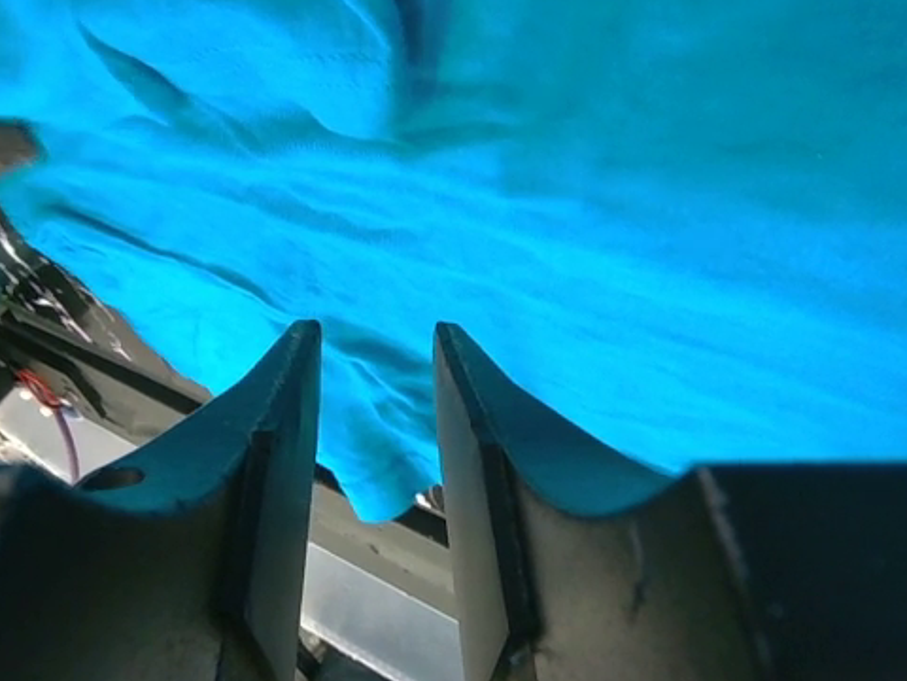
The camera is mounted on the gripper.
can u tell if the cloth located at (x=592, y=72) is left or right of gripper
=> right
Going 40 mm along the direction the fingers point: short of the cloth located at (x=592, y=72) still? Return a boolean.
=> false
